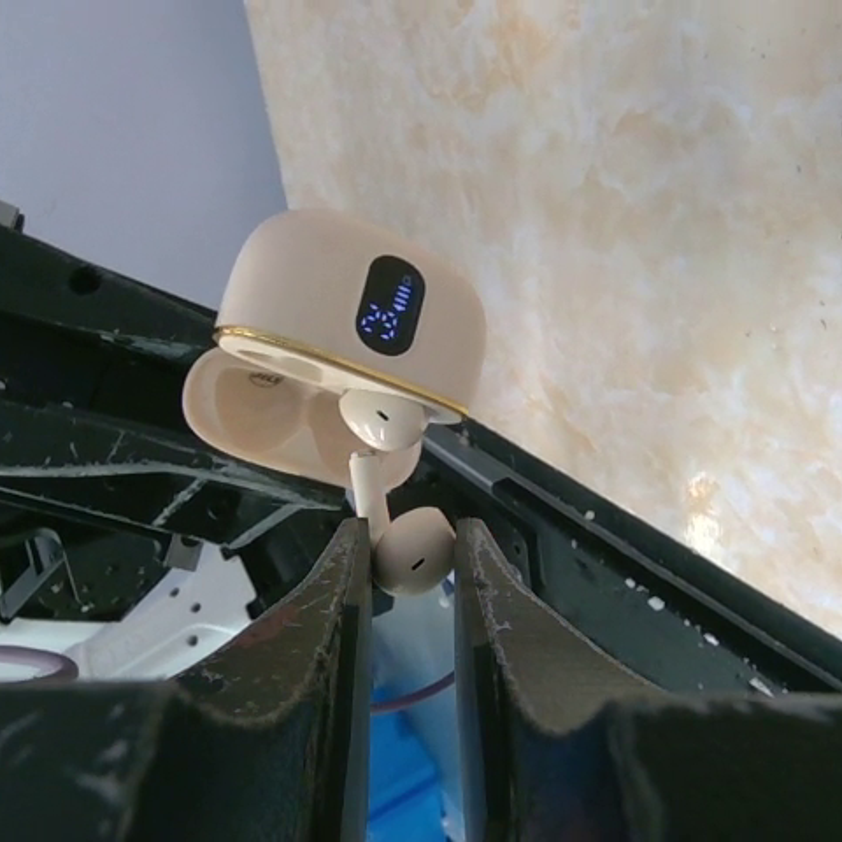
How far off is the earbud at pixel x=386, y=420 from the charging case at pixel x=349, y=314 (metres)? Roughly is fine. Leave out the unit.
0.02
